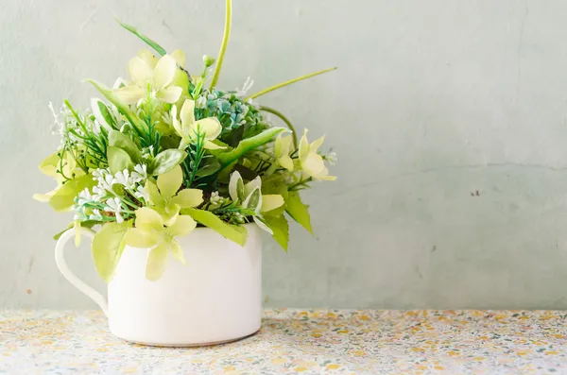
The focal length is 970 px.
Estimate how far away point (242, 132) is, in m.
0.554
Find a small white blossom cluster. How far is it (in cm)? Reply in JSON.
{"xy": [110, 195], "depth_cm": 51.4}
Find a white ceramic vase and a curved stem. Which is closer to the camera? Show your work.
White ceramic vase: at (183, 292), depth ≈ 53.3 cm
Curved stem: at (288, 83), depth ≈ 58.8 cm
Comparison: 53.3 < 58.8
Closer: white ceramic vase
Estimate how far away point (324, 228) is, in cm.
63.4
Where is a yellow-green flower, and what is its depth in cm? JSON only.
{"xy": [159, 239], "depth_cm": 50.9}
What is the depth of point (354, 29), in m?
0.632
